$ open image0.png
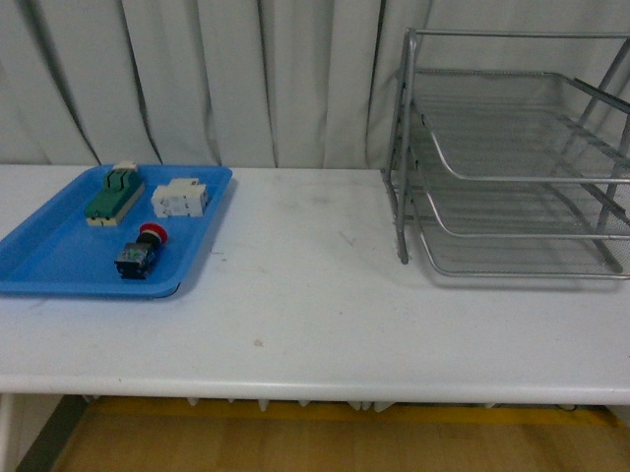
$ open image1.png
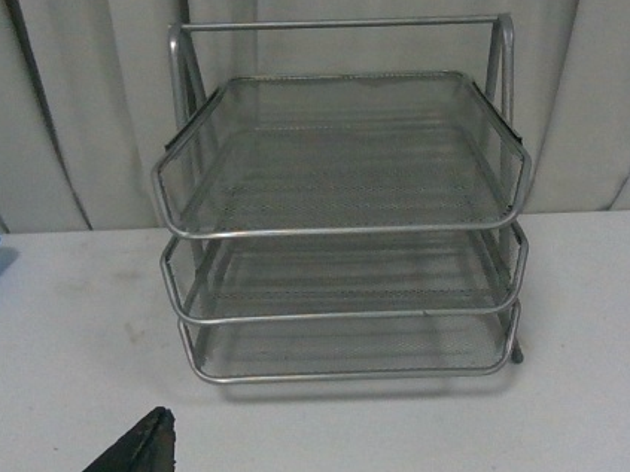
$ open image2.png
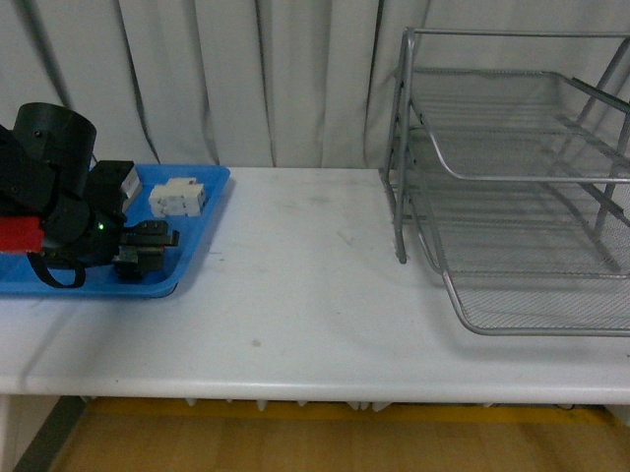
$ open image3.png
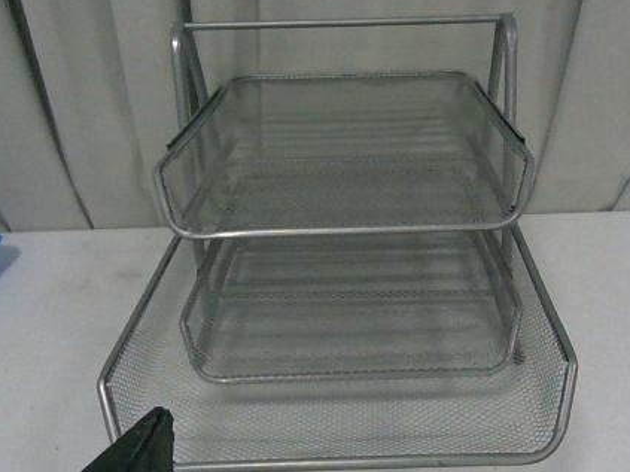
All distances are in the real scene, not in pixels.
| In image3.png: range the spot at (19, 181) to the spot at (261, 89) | 0.316 meters |
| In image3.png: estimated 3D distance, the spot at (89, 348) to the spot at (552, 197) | 0.561 meters |
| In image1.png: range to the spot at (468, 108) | 0.618 meters |
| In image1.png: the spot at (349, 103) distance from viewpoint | 0.697 meters |
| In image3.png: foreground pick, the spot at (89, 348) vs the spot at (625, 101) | the spot at (89, 348) |
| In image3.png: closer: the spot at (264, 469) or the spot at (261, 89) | the spot at (264, 469) |
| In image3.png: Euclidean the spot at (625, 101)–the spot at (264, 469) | 0.596 meters |
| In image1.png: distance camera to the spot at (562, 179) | 0.727 meters |
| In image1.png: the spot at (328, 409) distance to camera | 0.469 meters |
